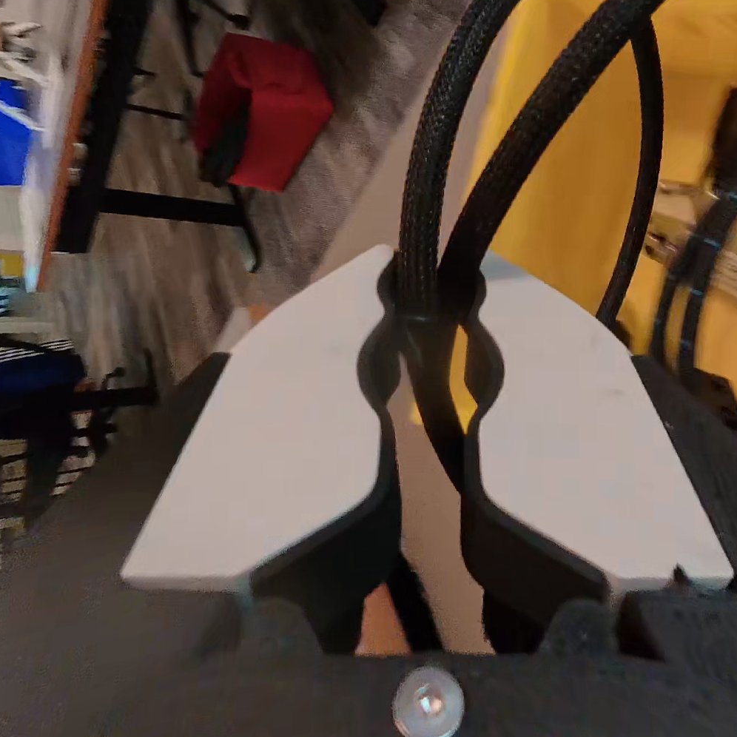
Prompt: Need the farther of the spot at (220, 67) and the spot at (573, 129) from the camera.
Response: the spot at (220, 67)

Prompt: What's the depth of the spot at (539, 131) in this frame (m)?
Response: approx. 0.1 metres

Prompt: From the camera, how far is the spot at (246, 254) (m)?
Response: approx. 2.3 metres

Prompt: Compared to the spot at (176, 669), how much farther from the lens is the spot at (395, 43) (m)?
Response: approx. 1.5 metres

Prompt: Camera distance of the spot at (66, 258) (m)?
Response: approx. 5.1 metres

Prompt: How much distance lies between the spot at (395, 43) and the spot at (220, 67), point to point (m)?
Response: approx. 0.6 metres

